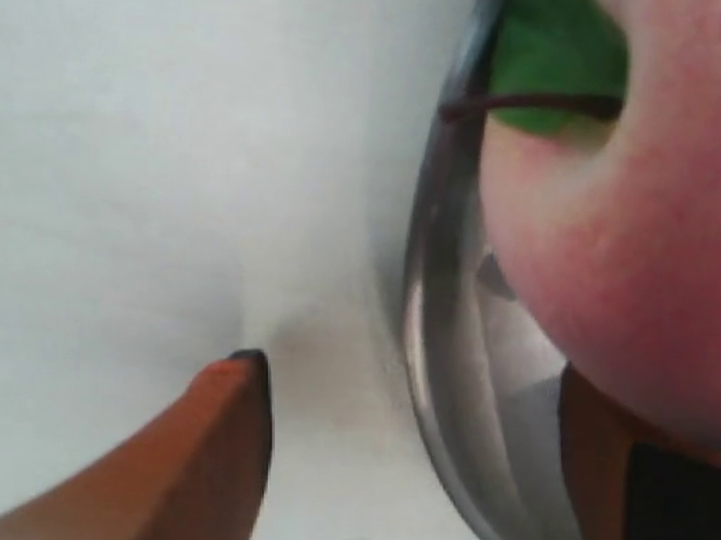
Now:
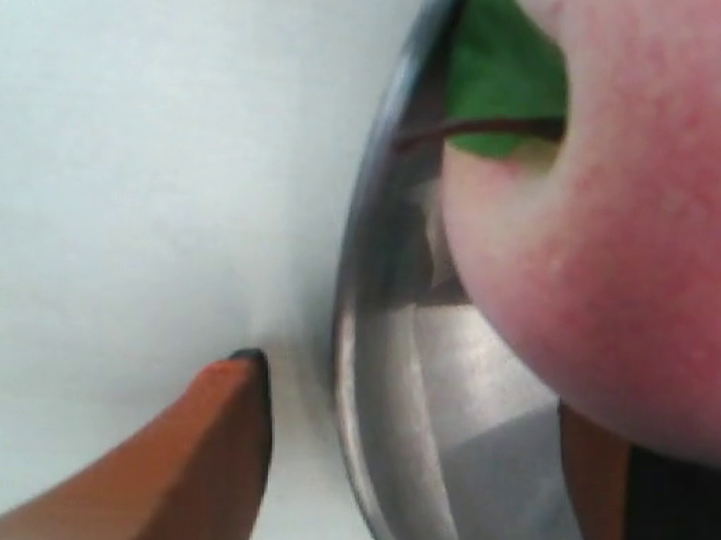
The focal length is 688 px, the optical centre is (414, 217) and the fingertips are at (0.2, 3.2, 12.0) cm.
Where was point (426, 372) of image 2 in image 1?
[486, 326]
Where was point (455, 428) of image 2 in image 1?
[509, 374]
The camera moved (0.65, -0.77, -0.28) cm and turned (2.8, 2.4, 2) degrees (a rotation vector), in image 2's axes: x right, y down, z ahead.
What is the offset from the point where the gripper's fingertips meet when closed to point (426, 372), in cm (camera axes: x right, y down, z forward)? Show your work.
In image 1: (486, 326)
Lens distortion: small
Without the rotation = (486, 326) rotated by (-2.8, -2.4, -2) degrees = (462, 358)
Shift in x = 462 - 426 = 36 px
Pixels from centre = 462 - 414 = 48 px
Depth = (focal length · move right - pixels from centre · move ahead) / shift = (688 · 0.65 - 48 · (-0.28)) / 36 = (447.2 - (-13.44)) / 36 = 460.64 / 36 = 12.8 cm
Right of the camera = (x - centre x) · depth / focal length = (426 - 414) · 12.8 / 688 = 0.2 cm
Down from the camera = (y - centre y) · depth / focal length = (372 - 217) · 12.8 / 688 = 2.9 cm
Offset = (right, down, depth) - fingertips = (0.2, 2.9, 12.8) - (0.2, 3.2, 12.0) = (0.0, -0.3, 0.8) cm
Would closing now pinch that exact spot? maybe
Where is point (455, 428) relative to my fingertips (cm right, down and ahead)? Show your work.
In image 1: (509, 374)
Lens distortion: small
Without the rotation = (509, 374) rotated by (-2.8, -2.4, -2) degrees = (487, 406)
Shift in x = 487 - 455 = 32 px
Pixels from centre = 487 - 414 = 73 px
Depth = (focal length · move right - pixels from centre · move ahead) / shift = (688 · 0.65 - 73 · (-0.28)) / 32 = (447.2 - (-20.44)) / 32 = 467.64 / 32 = 14.6 cm
Right of the camera = (x - centre x) · depth / focal length = (455 - 414) · 14.6 / 688 = 0.9 cm
Down from the camera = (y - centre y) · depth / focal length = (428 - 217) · 14.6 / 688 = 4.5 cm
Offset = (right, down, depth) - fingertips = (0.9, 4.5, 14.6) - (0.2, 3.2, 12.0) = (0.7, 1.3, 2.6) cm
Would closing now pinch that exact spot? no
